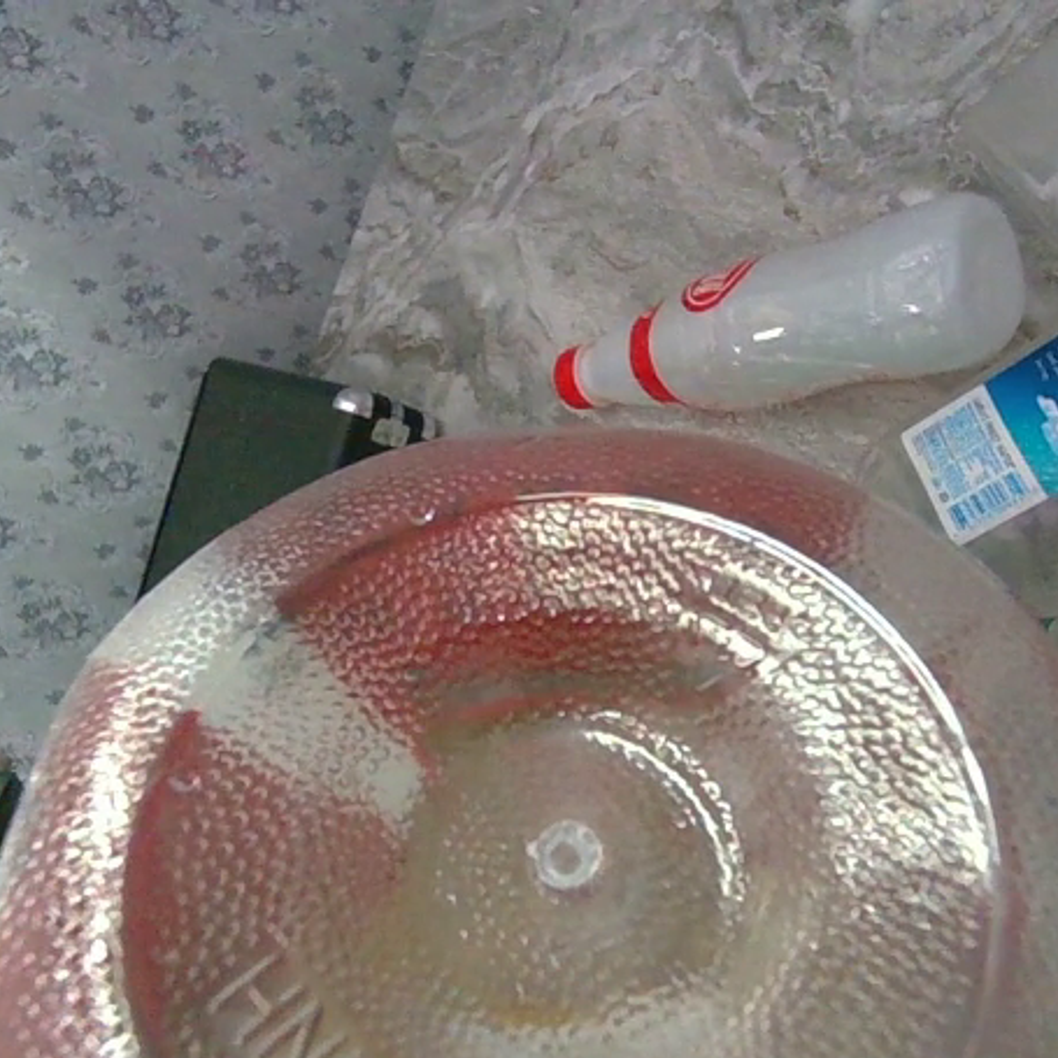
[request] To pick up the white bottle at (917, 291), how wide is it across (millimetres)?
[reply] Maybe 51 mm.
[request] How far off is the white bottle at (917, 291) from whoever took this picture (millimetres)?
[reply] 280 mm, roughly.
